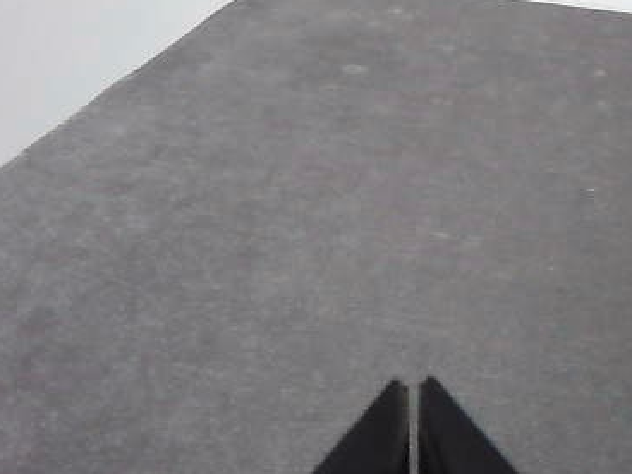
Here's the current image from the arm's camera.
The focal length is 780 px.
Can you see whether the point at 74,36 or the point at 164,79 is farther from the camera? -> The point at 74,36.
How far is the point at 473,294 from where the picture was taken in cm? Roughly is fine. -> 33 cm.
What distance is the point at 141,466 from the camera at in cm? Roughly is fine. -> 26 cm.
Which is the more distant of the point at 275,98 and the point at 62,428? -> The point at 275,98.
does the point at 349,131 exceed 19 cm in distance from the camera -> Yep.
